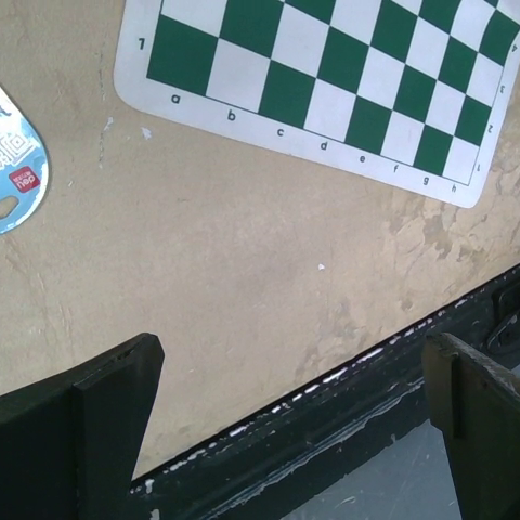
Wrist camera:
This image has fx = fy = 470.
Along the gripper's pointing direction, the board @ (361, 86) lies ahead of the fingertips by 10 in.
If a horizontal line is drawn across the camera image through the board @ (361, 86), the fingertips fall below it.
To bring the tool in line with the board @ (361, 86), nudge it right.
